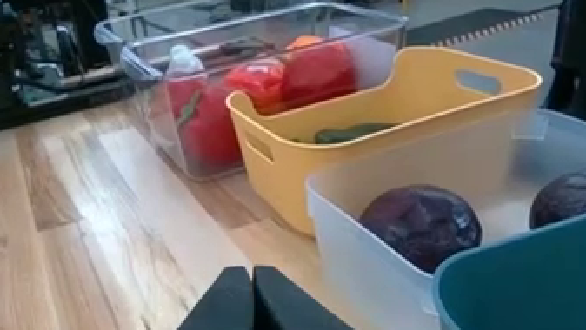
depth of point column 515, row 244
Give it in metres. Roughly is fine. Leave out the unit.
0.25
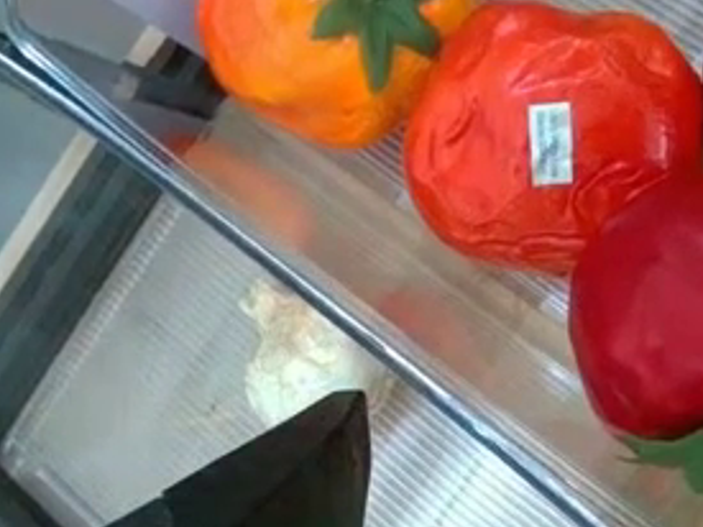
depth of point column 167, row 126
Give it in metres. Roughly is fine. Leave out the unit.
0.30
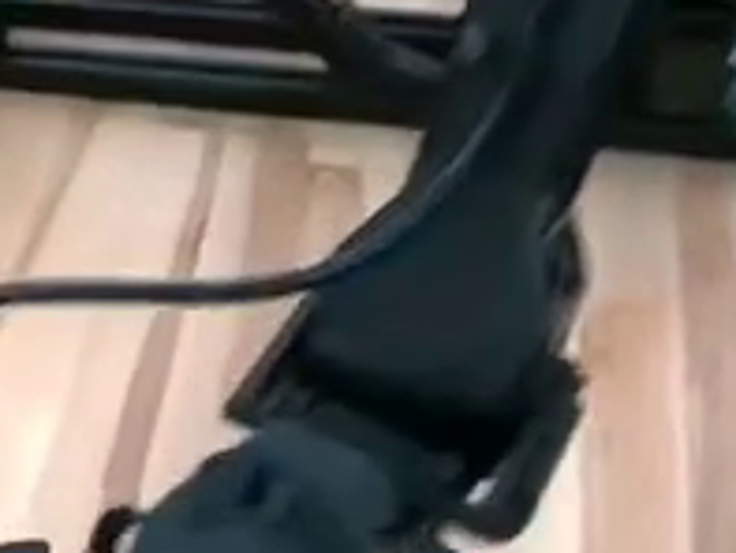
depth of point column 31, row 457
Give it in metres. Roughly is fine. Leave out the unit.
0.50
